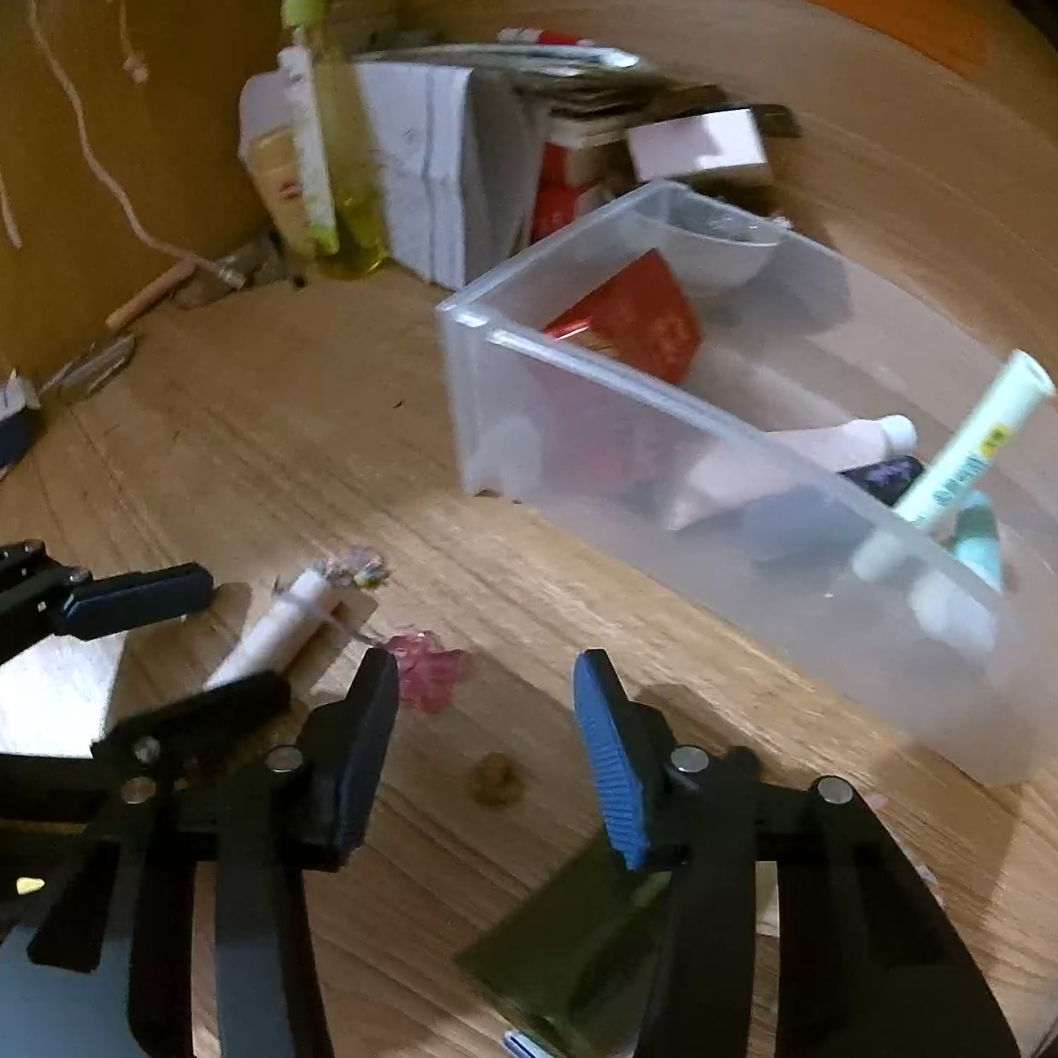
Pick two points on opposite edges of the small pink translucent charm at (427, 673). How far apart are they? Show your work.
True span ≈ 2.5 cm
Edge pixels: (383, 647), (452, 688)
Span in pixels = √((452 − 383)² + (688 − 647)²) = 80 px
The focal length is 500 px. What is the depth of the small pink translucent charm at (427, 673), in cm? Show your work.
Distance = focal length × true span ÷ span in pixels = 500 × 2.5 ÷ 80 = 15.6 cm
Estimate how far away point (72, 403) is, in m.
0.244
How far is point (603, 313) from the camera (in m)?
0.146
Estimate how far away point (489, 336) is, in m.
0.115
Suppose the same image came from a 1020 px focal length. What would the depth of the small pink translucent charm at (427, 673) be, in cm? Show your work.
Distance = focal length × true span ÷ span in pixels = 1020 × 2.5 ÷ 80 = 31.9 cm
